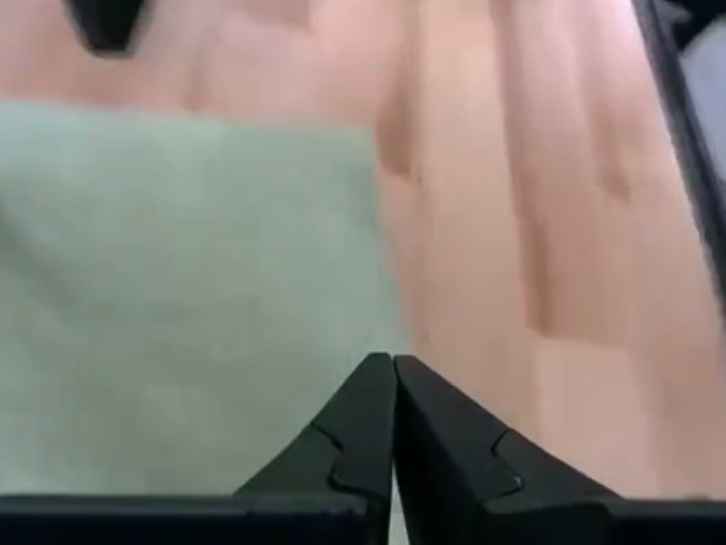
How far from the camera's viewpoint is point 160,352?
0.532ft

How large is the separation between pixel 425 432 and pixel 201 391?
0.334 ft

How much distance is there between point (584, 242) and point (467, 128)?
0.067m

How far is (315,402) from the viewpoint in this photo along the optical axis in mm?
169

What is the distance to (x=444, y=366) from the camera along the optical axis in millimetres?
188

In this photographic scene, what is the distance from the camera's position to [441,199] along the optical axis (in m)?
0.220

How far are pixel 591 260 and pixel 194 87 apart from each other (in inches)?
6.54

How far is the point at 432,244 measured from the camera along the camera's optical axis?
0.210 m

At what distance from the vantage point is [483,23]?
10.98 inches

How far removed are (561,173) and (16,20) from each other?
0.712 feet

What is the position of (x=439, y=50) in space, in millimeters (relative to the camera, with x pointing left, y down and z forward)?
(-34, -99, 260)

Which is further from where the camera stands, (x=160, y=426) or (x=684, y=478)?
(x=684, y=478)

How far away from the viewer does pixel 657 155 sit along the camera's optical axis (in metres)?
0.274

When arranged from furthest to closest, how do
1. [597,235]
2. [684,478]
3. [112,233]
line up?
[597,235]
[684,478]
[112,233]

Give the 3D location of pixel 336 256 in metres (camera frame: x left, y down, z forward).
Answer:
(0.009, -0.005, 0.195)

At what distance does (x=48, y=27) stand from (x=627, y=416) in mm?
246

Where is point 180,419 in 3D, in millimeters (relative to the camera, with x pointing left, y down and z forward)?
(50, 41, 156)

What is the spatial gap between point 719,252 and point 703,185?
1.50 inches

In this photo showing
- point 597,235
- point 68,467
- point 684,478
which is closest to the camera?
point 68,467

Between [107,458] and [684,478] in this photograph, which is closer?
[107,458]

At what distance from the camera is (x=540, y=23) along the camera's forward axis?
0.293 metres

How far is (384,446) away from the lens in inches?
2.71

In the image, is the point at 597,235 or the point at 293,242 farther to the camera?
the point at 597,235
